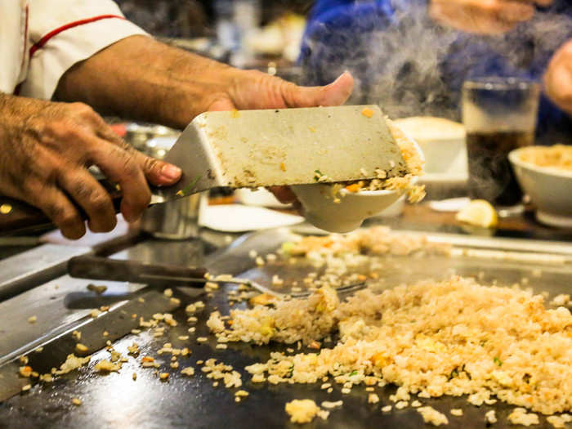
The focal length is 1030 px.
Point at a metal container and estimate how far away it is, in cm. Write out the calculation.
Position in the image: (170, 211)
Opposite edges: (158, 136), (176, 239)
Apparent span = sqrt((176 - 158)^2 + (239 - 136)^2) = 105 px
Physical span: about 10.5 cm
Depth = focal length * physical span / apparent span = 1030 * 10.5 / 105 = 103.0 cm
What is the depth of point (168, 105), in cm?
94.6
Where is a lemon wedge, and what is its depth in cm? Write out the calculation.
Position in the image: (478, 214)
Opposite edges: (458, 212), (496, 216)
Apparent span = sqrt((496 - 458)^2 + (216 - 212)^2) = 38 px
Physical span: about 4.0 cm
Depth = focal length * physical span / apparent span = 1030 * 4.0 / 38 = 108.4 cm
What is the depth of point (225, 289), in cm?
91.7
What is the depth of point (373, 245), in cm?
102.2
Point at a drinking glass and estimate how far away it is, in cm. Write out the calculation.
Position in the image: (498, 135)
Opposite edges: (501, 213), (502, 78)
Apparent span = sqrt((502 - 501)^2 + (213 - 78)^2) = 135 px
Physical span: about 15.1 cm
Depth = focal length * physical span / apparent span = 1030 * 15.1 / 135 = 115.2 cm
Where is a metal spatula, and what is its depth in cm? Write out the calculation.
Position in the image: (171, 274)
Opposite edges: (68, 265), (364, 287)
Apparent span = sqrt((364 - 68)^2 + (287 - 265)^2) = 297 px
Physical span: about 26.0 cm
Depth = focal length * physical span / apparent span = 1030 * 26.0 / 297 = 90.2 cm
